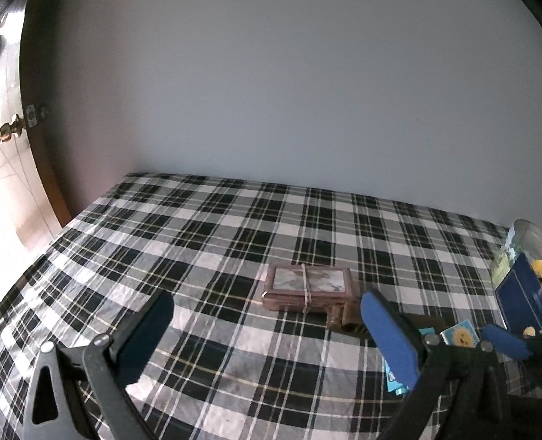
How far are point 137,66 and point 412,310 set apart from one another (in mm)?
525

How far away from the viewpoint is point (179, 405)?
0.347ft

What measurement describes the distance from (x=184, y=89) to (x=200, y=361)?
0.363 metres

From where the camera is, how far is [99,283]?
7.25 inches

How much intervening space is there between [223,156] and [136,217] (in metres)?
0.167

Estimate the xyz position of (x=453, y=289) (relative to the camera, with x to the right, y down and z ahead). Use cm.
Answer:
(20.0, 7.4, 18.0)

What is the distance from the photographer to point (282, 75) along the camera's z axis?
26.4 centimetres

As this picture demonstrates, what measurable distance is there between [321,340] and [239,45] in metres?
0.360

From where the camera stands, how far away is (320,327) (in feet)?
0.530

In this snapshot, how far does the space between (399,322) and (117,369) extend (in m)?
0.105

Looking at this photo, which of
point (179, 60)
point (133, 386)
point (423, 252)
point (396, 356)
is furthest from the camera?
point (179, 60)

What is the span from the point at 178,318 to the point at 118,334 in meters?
0.114

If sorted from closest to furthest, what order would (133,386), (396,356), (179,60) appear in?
1. (396,356)
2. (133,386)
3. (179,60)

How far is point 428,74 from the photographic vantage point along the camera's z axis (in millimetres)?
206

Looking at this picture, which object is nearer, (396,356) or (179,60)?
(396,356)

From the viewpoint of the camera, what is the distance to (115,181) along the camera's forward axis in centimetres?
44.4

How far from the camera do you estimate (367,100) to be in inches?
10.11

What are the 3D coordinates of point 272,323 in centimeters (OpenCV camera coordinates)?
(0.1, 8.1, 16.6)

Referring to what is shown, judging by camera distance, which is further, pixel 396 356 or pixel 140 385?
pixel 140 385

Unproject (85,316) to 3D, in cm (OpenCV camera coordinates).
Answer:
(-17.9, 9.2, 15.0)

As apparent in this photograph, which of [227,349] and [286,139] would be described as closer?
[227,349]

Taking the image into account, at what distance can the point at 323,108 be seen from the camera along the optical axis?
0.279m

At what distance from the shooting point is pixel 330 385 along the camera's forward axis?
122 mm
